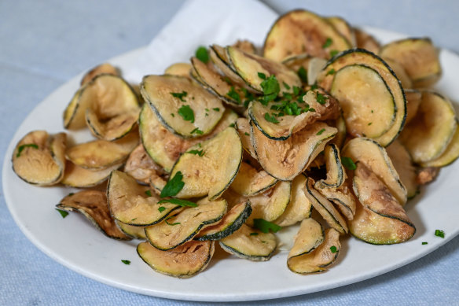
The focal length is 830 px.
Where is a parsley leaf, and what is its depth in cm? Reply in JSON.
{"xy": [266, 226], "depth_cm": 38.8}
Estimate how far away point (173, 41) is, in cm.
49.2
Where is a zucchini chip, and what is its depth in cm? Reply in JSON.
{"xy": [168, 140], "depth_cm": 41.0}
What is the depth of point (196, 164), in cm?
39.4
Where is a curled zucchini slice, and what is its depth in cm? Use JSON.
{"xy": [385, 76], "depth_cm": 40.0}
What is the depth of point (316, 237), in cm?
36.8
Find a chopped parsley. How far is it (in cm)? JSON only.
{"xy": [178, 202], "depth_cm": 38.2}
